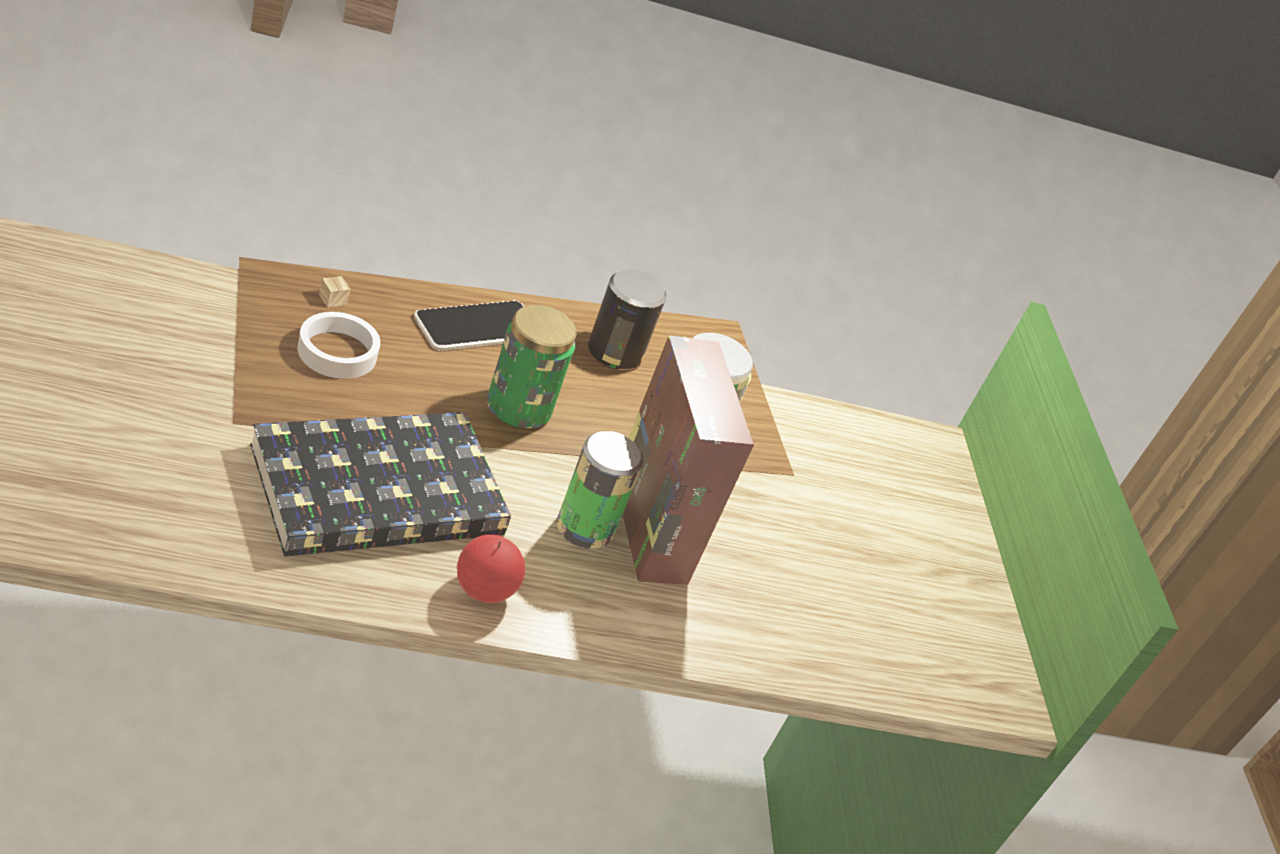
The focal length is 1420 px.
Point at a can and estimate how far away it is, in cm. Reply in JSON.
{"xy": [599, 490], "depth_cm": 149.4}
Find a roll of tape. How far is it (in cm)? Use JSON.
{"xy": [336, 363], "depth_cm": 162.6}
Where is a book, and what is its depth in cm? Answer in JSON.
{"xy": [376, 482], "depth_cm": 149.3}
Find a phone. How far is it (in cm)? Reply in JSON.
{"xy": [467, 324], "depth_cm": 177.3}
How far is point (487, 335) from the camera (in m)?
1.77
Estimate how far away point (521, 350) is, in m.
1.60
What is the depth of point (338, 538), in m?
1.43
